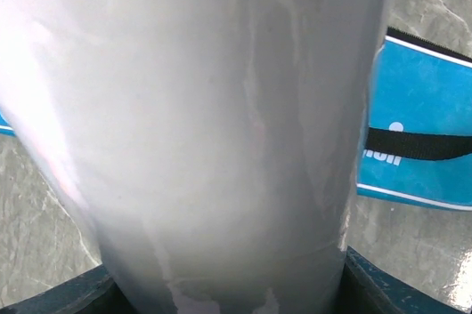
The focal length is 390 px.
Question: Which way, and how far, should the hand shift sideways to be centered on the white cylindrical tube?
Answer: left 0.6 cm

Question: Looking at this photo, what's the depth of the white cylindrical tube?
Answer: 5.5 cm

